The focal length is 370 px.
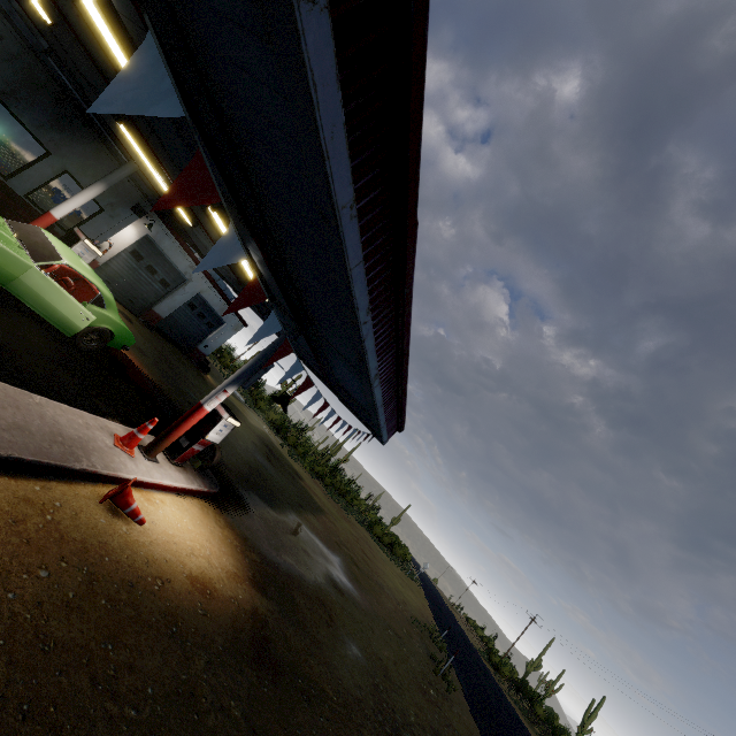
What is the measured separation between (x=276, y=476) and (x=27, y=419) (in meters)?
14.5

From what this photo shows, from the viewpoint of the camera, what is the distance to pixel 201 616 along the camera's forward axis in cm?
498

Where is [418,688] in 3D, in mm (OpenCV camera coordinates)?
(1434, 9179, 10547)

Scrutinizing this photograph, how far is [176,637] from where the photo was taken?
4.32 m

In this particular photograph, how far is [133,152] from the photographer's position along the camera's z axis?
9.91m

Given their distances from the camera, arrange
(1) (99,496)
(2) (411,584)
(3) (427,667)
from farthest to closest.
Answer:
1. (2) (411,584)
2. (3) (427,667)
3. (1) (99,496)

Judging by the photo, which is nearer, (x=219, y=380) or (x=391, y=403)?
(x=391, y=403)

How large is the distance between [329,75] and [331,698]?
26.7 ft

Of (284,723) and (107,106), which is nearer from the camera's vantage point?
(107,106)

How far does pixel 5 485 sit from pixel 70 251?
21.7 feet

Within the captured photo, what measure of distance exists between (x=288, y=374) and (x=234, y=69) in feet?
9.34

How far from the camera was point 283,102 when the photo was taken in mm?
2748

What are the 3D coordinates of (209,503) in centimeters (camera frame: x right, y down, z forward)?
(-368, 314, 856)

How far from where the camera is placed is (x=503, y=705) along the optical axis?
23.9 metres

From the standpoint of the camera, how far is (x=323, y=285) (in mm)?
5227

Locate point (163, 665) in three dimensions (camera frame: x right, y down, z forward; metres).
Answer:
(-2.14, 3.12, 3.86)

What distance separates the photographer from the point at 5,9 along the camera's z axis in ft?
30.2

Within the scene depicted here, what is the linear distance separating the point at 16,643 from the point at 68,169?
1482 centimetres

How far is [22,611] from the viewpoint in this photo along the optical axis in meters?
3.12

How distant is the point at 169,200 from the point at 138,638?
173 inches

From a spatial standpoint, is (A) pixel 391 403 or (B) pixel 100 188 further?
(B) pixel 100 188

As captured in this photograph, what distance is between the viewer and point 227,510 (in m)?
9.15

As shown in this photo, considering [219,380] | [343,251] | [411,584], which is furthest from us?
[411,584]
